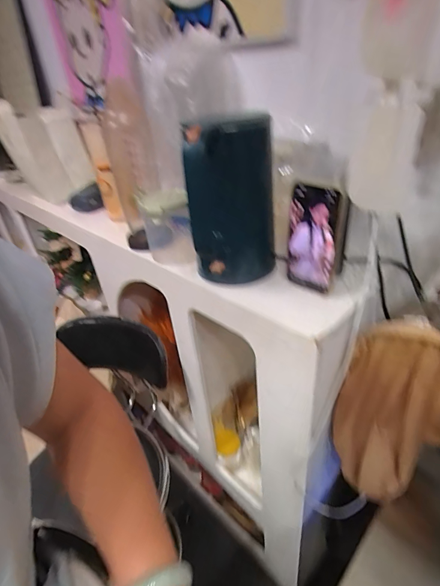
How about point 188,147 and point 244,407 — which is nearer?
point 188,147

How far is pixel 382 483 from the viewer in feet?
1.623

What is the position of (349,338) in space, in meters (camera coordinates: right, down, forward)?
(0.186, 0.066, 0.491)

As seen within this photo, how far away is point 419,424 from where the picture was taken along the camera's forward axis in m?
0.453

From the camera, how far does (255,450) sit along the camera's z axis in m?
0.943

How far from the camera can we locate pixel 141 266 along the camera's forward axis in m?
0.706

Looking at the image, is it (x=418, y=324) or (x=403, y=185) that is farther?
(x=403, y=185)

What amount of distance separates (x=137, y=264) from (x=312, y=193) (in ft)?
1.336

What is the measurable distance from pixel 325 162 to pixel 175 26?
40.9cm

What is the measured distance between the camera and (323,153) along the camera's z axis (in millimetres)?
594

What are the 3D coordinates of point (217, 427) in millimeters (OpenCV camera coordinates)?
(-7, 370, 930)

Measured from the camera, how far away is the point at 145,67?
25.48 inches

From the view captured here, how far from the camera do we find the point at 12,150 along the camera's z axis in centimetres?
100.3

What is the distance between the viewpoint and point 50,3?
98.1 cm

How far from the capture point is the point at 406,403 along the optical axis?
0.462m

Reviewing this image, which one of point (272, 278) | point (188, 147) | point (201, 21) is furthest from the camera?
point (201, 21)

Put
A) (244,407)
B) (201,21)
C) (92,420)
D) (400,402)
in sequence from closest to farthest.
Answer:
(92,420) → (400,402) → (201,21) → (244,407)

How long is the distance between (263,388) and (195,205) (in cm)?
31.5

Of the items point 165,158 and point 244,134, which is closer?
point 244,134

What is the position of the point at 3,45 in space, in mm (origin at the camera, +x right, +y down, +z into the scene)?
(-826, -945, 1297)

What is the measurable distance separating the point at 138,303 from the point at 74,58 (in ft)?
2.480

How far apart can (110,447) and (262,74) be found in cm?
64.8

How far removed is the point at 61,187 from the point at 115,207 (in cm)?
35.8
